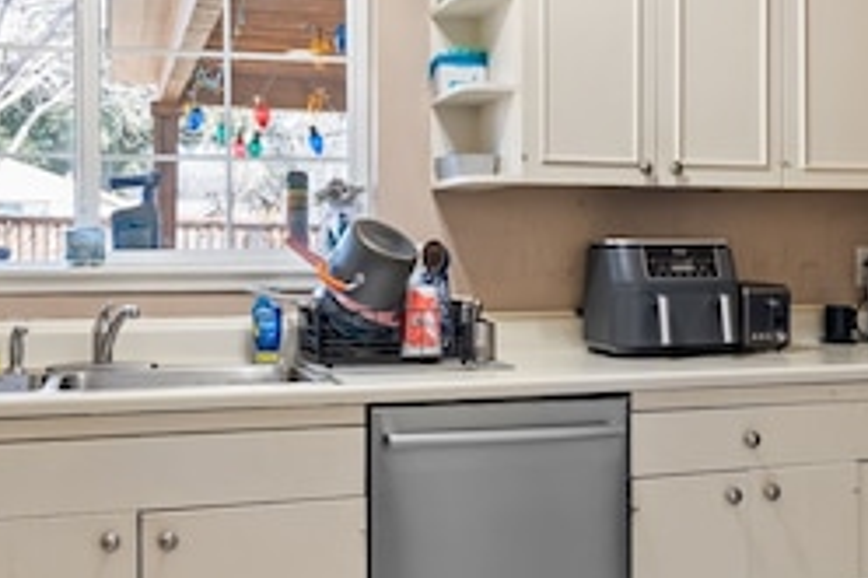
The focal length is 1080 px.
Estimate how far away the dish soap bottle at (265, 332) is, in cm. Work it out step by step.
Opposite edges: (267, 292), (267, 364)
True size: about 18.1 cm
Size in the image = 364 - 292 = 72 px
Depth = focal length * true size / size in the image = 1080 * 18.1 / 72 = 271.5 cm
